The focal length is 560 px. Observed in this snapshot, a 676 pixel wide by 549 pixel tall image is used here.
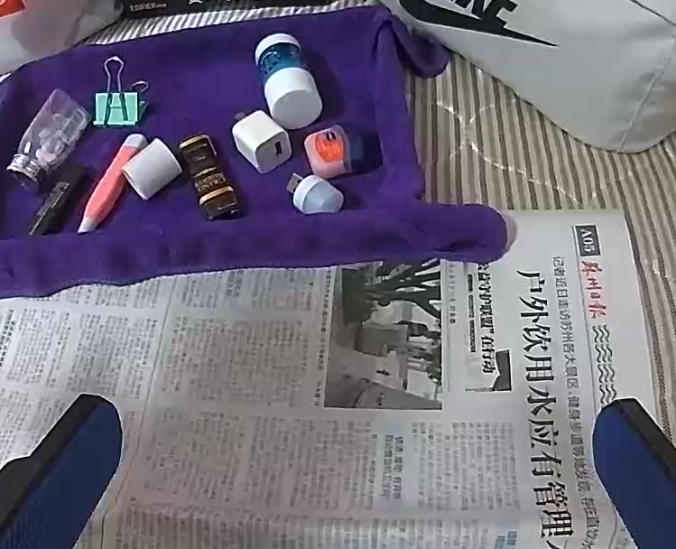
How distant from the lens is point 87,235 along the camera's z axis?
30.7 cm

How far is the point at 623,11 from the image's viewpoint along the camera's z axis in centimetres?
26.5

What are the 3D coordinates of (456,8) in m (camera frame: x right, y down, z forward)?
(0.085, -0.191, 0.361)

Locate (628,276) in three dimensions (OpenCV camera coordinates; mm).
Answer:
(165, 3, 286)

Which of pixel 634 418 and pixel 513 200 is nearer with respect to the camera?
pixel 634 418

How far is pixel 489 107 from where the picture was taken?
0.38 metres

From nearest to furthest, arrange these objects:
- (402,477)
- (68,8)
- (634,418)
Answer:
1. (634,418)
2. (402,477)
3. (68,8)

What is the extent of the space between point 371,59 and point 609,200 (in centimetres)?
20.1

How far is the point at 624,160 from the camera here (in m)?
0.35

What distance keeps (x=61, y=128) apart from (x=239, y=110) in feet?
0.47

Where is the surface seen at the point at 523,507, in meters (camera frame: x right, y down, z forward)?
(0.084, 0.108, 0.229)

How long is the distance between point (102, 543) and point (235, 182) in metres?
0.24

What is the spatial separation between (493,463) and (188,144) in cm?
28.0

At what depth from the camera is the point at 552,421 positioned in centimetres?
26.0

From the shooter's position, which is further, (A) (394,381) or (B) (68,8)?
(B) (68,8)

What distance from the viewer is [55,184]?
377 mm

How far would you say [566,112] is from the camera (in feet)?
1.14

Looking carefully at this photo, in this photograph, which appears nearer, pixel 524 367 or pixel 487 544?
pixel 487 544

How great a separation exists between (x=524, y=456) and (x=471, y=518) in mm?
45

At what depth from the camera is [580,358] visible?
27.3 cm

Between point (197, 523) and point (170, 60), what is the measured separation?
0.35 meters

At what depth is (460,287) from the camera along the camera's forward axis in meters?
0.31

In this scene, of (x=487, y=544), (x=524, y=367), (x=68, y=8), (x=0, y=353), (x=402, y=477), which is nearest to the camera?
(x=487, y=544)
